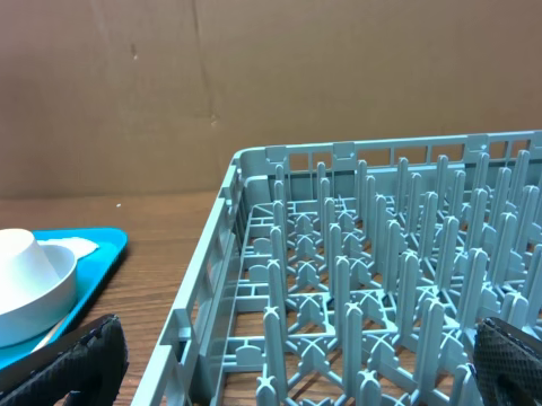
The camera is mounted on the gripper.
> Estimate depth: the spot at (454, 243).
A: 18.6 centimeters B: 32.4 centimeters C: 56.4 centimeters D: 10.7 centimeters
B
> I need the depth offset of the spot at (309, 63) relative to the spot at (70, 276), please.
A: 29.5 centimeters B: 17.5 centimeters
B
> Find the distance between the spot at (58, 105) and the camera.
A: 60.9 centimeters B: 19.2 centimeters C: 28.2 centimeters D: 41.4 centimeters
A
> Where along the depth axis is the spot at (35, 62), counting from the camera?
A: 264.2 centimeters B: 58.2 centimeters C: 562.9 centimeters D: 124.0 centimeters
B
> How far does the camera sit from the spot at (346, 384)?
A: 25.8 centimeters B: 15.8 centimeters C: 9.7 centimeters D: 42.2 centimeters
A
